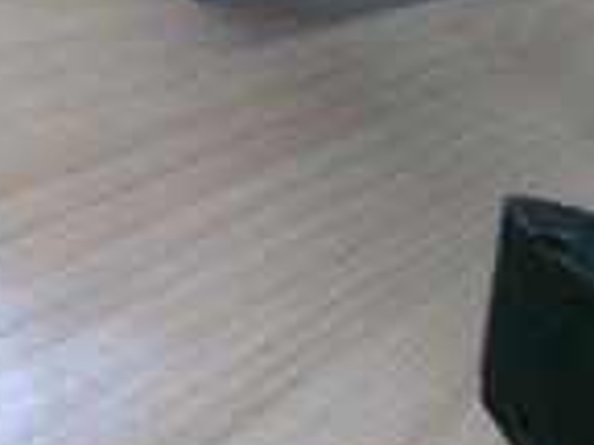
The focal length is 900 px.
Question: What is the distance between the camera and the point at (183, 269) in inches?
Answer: 8.4 in.

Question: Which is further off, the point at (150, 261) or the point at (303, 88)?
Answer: The point at (303, 88).

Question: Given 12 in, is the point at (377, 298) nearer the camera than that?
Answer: Yes.

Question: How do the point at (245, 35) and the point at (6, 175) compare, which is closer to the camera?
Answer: The point at (6, 175).

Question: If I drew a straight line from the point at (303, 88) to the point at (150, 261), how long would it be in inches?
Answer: 4.0 in.

